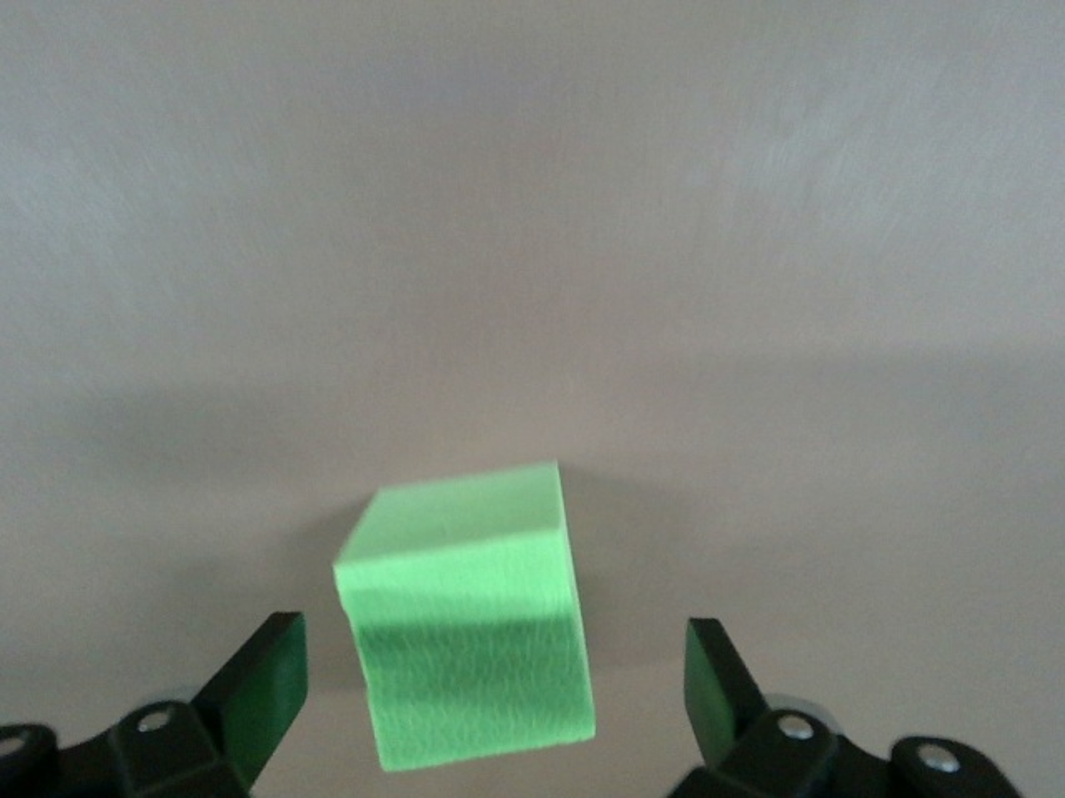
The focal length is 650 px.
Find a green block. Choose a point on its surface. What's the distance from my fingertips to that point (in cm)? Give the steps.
Where the fingertips would meet: at (497, 649), depth ≈ 16.4 cm
Green block: at (456, 586), depth ≈ 15.7 cm
Ahead = object depth − fingertip depth = 15.7 − 16.4 = -0.7 cm
Right of the fingertips ≈ -0.9 cm
Down from the fingertips ≈ -1.8 cm
Distance = √(ahead² + right² + down²) = √((-0.7)² + (-0.9)² + (-1.8)²) = 2.1 cm
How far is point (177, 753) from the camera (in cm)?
9.4
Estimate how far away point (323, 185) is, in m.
0.195
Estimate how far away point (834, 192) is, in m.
0.202
